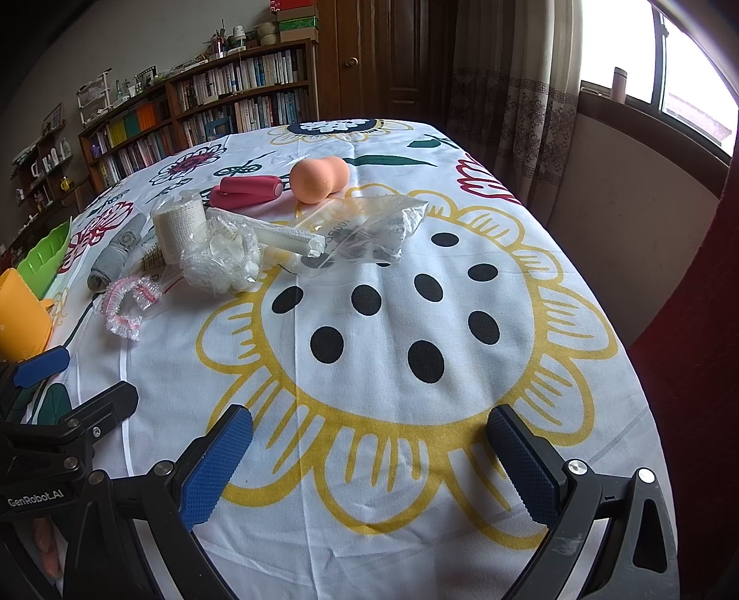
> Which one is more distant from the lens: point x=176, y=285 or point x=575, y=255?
Point x=575, y=255, it's more distant.
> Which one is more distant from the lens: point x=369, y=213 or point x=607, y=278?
Point x=607, y=278, it's more distant.
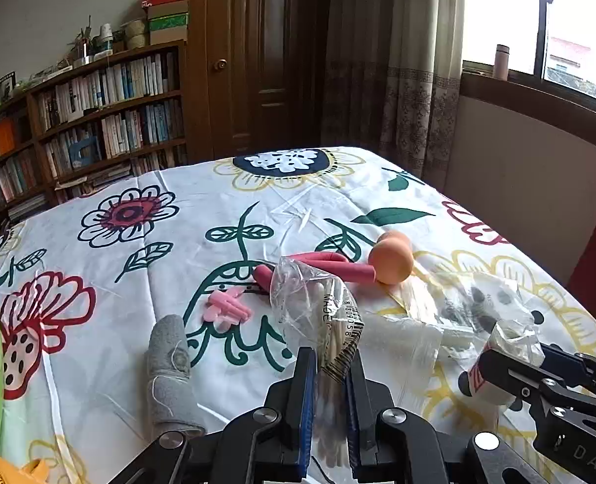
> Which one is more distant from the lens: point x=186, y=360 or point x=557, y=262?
Point x=557, y=262, it's more distant.
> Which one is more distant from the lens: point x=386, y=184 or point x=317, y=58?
Point x=317, y=58, it's more distant.
